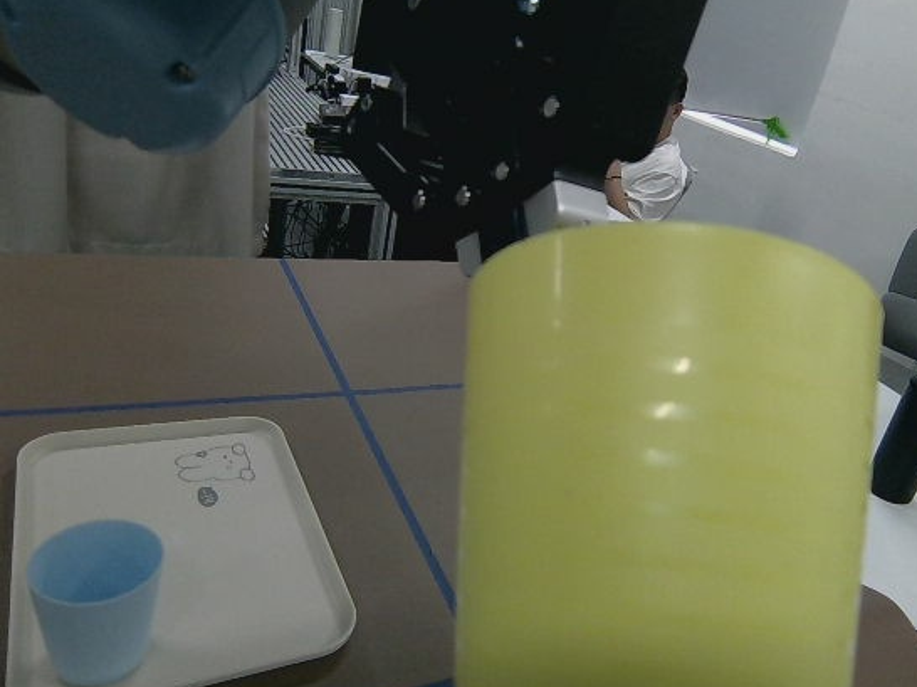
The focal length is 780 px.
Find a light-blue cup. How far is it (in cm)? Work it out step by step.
Location: (94, 573)
Endpoints: (94, 521), (94, 686)
Size in pixels = 686 - 521 = 165 px
Physical size ≈ 10.4 cm
Depth = focal length × physical size / size in pixels = 780 × 10.4 / 165 = 49.2 cm
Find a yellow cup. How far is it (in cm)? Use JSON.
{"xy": [674, 375], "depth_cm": 9.4}
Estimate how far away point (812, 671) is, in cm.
10.1
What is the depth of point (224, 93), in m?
0.249
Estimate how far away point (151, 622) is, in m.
0.515
